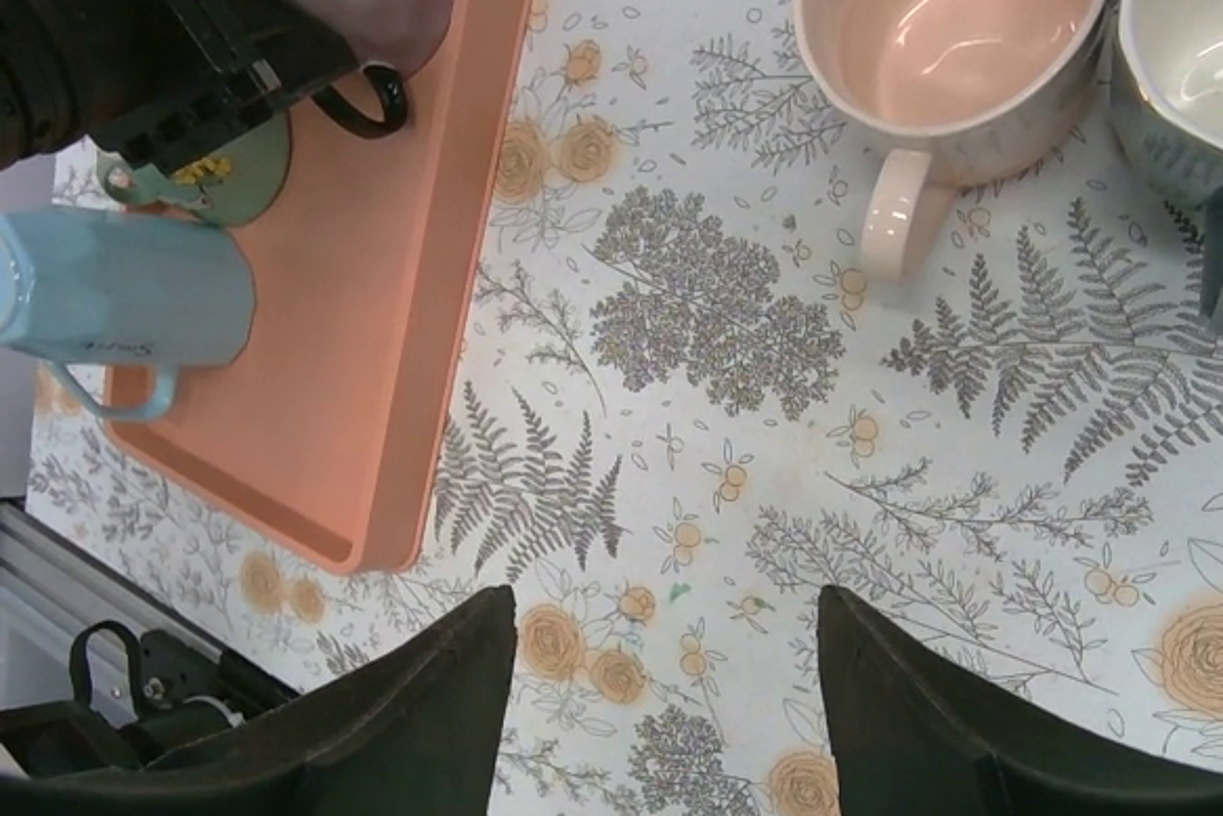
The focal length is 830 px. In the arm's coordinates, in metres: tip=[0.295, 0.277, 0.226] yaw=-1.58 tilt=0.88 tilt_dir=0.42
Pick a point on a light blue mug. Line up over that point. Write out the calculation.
Light blue mug: at (99, 286)
Where the gripper would land: (900, 498)
Error right in the image: about -0.358 m
Error up in the image: about 0.094 m
Image right, in the arm's axes = (cos(yaw), sin(yaw)) = (cos(-1.58), sin(-1.58)) = (-0.009, -1.000)
Image up, in the arm's axes = (-sin(yaw), cos(yaw)) = (1.000, -0.009)
Move = error right * image right + error up * image up = -0.358 * (-0.009, -1.000) + 0.094 * (1.000, -0.009) = (0.097, 0.357) m
Target = tip + move = (0.295, 0.277) + (0.097, 0.357) = (0.392, 0.634) m
Distance to move = sqrt(0.097^2 + 0.357^2) = 0.370 m
Already lined up (within 0.02 m)? 0.370 >= 0.02, so no
